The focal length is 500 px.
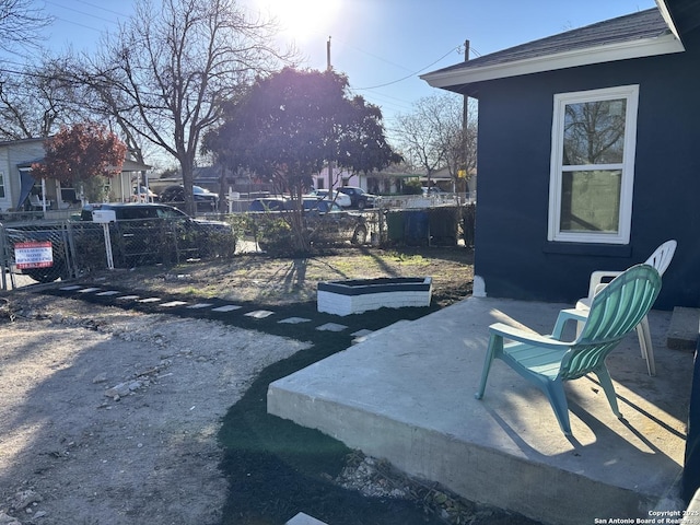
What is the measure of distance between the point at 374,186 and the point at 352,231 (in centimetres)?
4147

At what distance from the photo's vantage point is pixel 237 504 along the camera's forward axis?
2.64 metres

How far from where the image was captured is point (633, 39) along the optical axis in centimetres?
494

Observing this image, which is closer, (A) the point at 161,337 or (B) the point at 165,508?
(B) the point at 165,508

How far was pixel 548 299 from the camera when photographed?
6.14 m

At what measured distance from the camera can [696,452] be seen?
204cm

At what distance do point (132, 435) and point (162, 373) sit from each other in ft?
4.11

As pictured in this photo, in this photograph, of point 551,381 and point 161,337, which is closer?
point 551,381

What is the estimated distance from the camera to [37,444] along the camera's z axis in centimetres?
335

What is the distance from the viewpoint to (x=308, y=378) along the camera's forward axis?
11.9ft

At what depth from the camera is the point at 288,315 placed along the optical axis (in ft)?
21.6

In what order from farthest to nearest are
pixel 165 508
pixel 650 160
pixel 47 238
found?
pixel 47 238 > pixel 650 160 > pixel 165 508

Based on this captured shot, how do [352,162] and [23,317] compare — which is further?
[352,162]

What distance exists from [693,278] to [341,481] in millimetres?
4519

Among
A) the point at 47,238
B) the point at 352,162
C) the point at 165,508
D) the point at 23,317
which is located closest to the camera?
the point at 165,508

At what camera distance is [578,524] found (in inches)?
90.0

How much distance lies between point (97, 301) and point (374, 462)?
21.2 ft

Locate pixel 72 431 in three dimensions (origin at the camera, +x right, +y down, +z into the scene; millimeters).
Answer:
(-1952, 1190, 3537)

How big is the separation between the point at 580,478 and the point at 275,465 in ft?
5.44

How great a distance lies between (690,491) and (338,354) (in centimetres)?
261

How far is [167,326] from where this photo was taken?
6.31 meters

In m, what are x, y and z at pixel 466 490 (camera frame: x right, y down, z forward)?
(0.60, 1.18, 2.60)

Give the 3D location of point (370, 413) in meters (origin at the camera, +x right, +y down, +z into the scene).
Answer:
(0.12, 0.90, 2.99)
